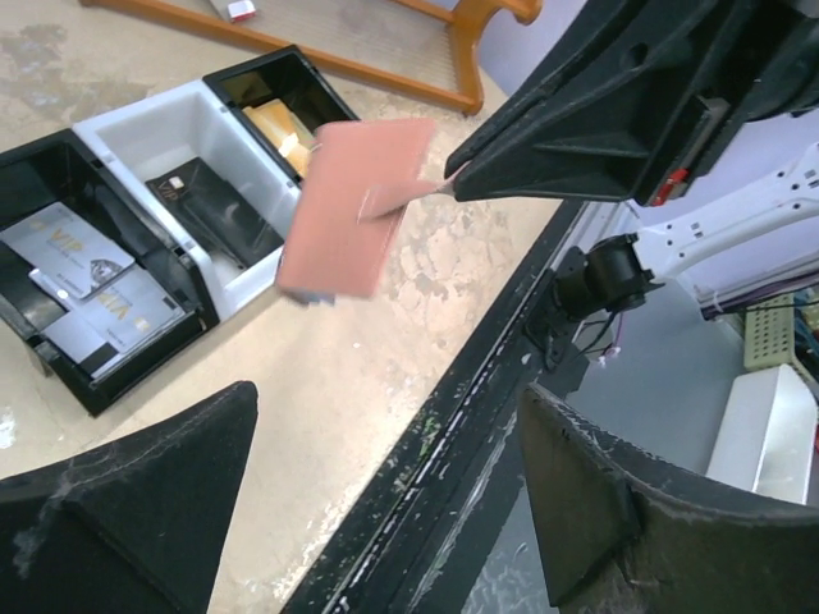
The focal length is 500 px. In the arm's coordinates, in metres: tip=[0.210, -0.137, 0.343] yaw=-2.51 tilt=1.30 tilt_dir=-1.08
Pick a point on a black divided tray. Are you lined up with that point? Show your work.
Black divided tray: pixel (53, 169)
Going straight down, the gripper lands at: (217, 489)
Gap right in the image ~ -0.168 m
Gap up in the image ~ 0.224 m
Image right, in the arm's axes = (cos(yaw), sin(yaw)) = (cos(-2.51), sin(-2.51)) = (-0.807, -0.590)
Image up, in the arm's axes = (-sin(yaw), cos(yaw)) = (0.590, -0.807)
Move = gap right * image right + gap up * image up = -0.168 * (-0.807, -0.590) + 0.224 * (0.590, -0.807) = (0.268, -0.082) m
New position = tip + move = (0.210, -0.137) + (0.268, -0.082) = (0.478, -0.219) m
Length of the move = sqrt(0.268**2 + (-0.082)**2) = 0.280 m
Lined up (within 0.02 m)? 0.280 >= 0.02, so no
